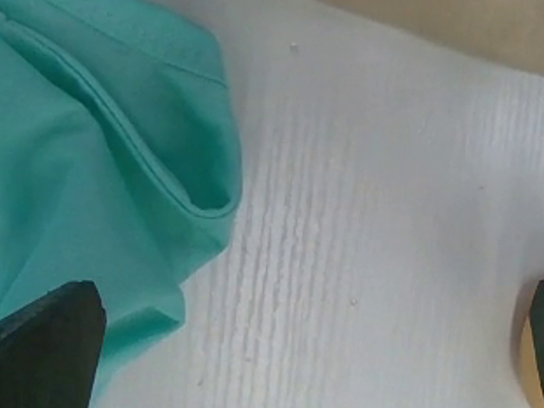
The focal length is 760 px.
camera depth of the point at (x=189, y=123): 22.2cm
the point at (x=445, y=62) z distance from camera: 25.0cm
nearer to lens (the point at (x=411, y=67) / the point at (x=111, y=319)): the point at (x=111, y=319)
3D dist the point at (x=411, y=67) to the point at (x=354, y=191): 4.5cm
